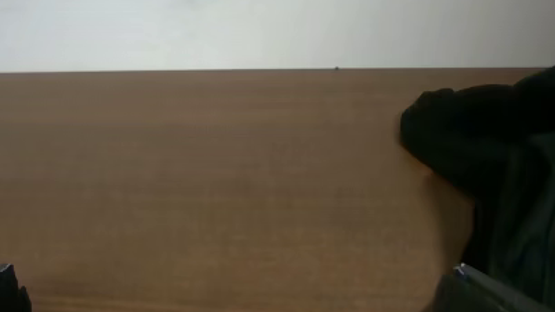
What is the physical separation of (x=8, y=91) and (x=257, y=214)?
0.41 metres

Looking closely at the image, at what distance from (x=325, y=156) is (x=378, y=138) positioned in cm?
6.9

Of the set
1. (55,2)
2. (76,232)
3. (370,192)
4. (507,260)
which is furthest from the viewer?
(55,2)

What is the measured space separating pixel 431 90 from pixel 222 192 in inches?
12.84

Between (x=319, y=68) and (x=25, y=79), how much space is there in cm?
41.2

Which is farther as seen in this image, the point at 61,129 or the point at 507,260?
the point at 61,129

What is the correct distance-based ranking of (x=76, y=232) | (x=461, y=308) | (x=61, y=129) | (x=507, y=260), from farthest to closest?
(x=61, y=129)
(x=76, y=232)
(x=507, y=260)
(x=461, y=308)

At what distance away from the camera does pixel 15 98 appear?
53.4 centimetres

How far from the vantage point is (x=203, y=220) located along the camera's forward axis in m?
0.36

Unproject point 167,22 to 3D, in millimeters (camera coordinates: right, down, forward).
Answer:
(-146, -178, 576)

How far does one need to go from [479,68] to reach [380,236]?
0.39 m

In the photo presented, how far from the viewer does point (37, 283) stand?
30.2 cm

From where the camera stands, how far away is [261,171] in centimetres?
42.4

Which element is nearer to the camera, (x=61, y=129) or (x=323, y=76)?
(x=61, y=129)

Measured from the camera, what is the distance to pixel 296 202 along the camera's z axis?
389 mm

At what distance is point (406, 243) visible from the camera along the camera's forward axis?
354 mm

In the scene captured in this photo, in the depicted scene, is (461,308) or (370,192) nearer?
(461,308)

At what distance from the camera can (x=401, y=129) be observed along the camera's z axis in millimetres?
490

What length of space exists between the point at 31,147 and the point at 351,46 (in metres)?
0.42

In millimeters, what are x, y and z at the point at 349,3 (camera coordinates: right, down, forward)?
(93, -198, 581)

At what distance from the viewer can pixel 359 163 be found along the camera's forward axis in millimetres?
441

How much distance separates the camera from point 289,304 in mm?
302

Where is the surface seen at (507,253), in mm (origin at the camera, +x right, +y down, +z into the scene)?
(138, 58, 291)
